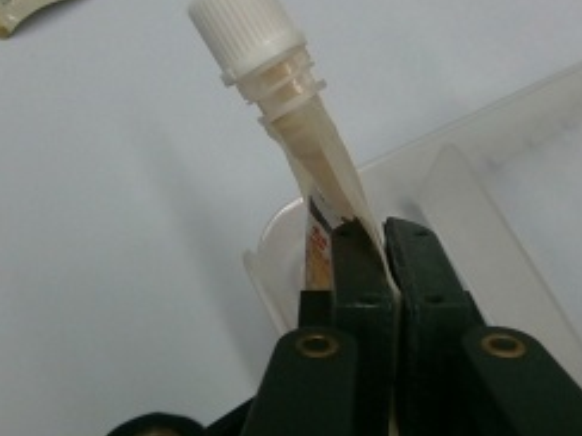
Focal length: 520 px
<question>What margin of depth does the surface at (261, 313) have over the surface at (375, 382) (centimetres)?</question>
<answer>16.7 cm</answer>
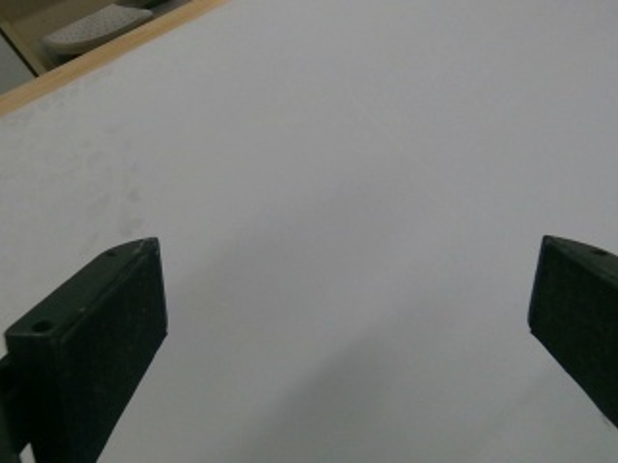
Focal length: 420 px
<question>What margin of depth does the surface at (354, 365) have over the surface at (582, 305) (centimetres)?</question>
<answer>6.8 cm</answer>
